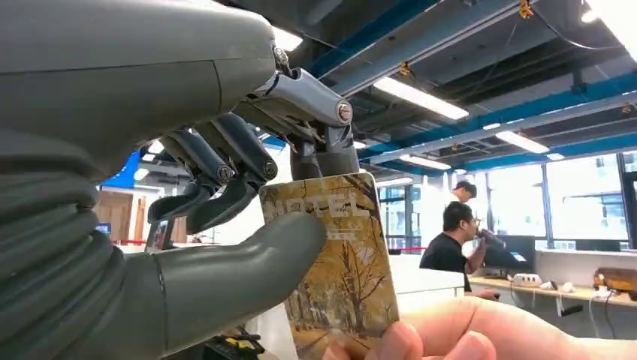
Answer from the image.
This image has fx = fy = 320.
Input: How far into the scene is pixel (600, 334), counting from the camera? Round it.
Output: 1.70 m
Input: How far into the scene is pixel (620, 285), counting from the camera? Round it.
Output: 1.76 m
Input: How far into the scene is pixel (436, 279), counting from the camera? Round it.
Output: 0.39 m
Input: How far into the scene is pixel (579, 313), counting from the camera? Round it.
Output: 1.78 m
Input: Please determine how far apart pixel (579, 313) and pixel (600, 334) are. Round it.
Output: 0.12 m
